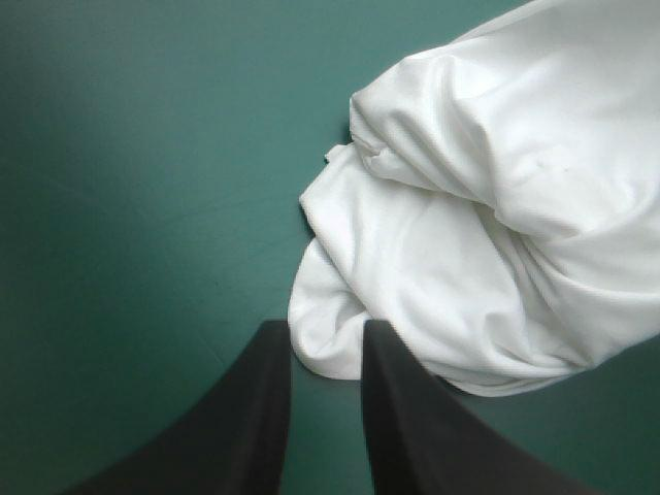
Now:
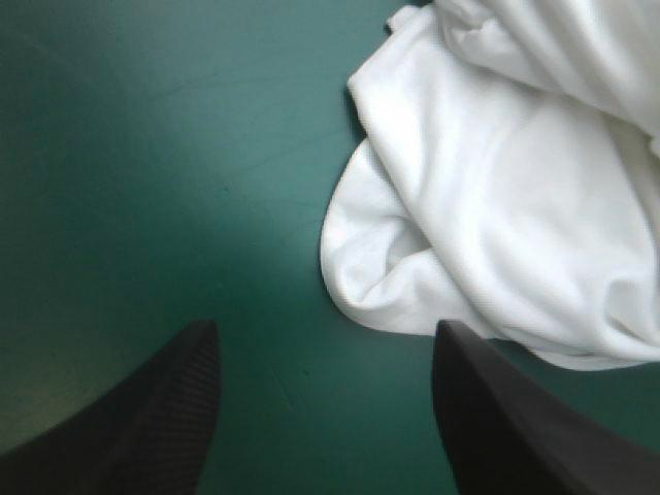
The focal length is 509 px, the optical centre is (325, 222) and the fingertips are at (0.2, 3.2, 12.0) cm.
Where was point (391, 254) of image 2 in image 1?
[339, 319]
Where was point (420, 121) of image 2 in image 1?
[350, 220]
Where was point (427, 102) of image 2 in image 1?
[354, 207]
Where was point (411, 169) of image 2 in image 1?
[347, 255]
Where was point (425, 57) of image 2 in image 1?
[351, 177]
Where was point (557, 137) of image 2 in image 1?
[443, 221]
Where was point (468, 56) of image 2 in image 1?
[377, 173]
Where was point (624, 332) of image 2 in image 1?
[508, 355]
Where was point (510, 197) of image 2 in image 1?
[416, 266]
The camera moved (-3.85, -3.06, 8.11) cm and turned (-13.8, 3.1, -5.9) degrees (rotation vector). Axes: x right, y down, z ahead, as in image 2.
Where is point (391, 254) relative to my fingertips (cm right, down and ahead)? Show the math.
Match in image 1: (339, 319)
Lens distortion: small
With the camera's turn undone = (339, 319) rotated by (13.8, -3.1, 5.9) degrees = (308, 195)
Parallax in x = 308 - 391 = -83 px
Pixels from centre = 308 - 325 = -17 px
Depth = (focal length * move right - pixels from centre * move ahead) / parallax = (509 * (-3.85) - (-17) * 8.11) / (-83) = (-1959.65 - (-137.87)) / (-83) = -1821.78 / (-83) = 21.9 cm
Right of the camera = (x - centre x) * depth / focal length = (391 - 325) * 21.9 / 509 = 2.8 cm
Down from the camera = (y - centre y) * depth / focal length = (254 - 222) * 21.9 / 509 = 1.4 cm
From the fingertips = (right, down, depth) - fingertips = (2.8, 1.4, 21.9) - (0.2, 3.2, 12.0) = (2.6, -1.8, 9.9) cm
Would the fingertips close on that exact spot? no
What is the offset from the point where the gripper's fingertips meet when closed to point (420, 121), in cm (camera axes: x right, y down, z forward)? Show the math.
Match in image 1: (350, 220)
Lens distortion: small
With the camera's turn undone = (350, 220) rotated by (13.8, -3.1, 5.9) degrees = (329, 96)
Parallax in x = 329 - 420 = -91 px
Pixels from centre = 329 - 325 = 4 px
Depth = (focal length * move right - pixels from centre * move ahead) / parallax = (509 * (-3.85) - 4 * 8.11) / (-91) = (-1959.65 - 32.44) / (-91) = -1992.09 / (-91) = 21.9 cm
Right of the camera = (x - centre x) * depth / focal length = (420 - 325) * 21.9 / 509 = 4.1 cm
Down from the camera = (y - centre y) * depth / focal length = (121 - 222) * 21.9 / 509 = -4.3 cm
From the fingertips = (right, down, depth) - fingertips = (4.1, -4.3, 21.9) - (0.2, 3.2, 12.0) = (3.9, -7.5, 9.9) cm
Would the fingertips close on that exact spot? no
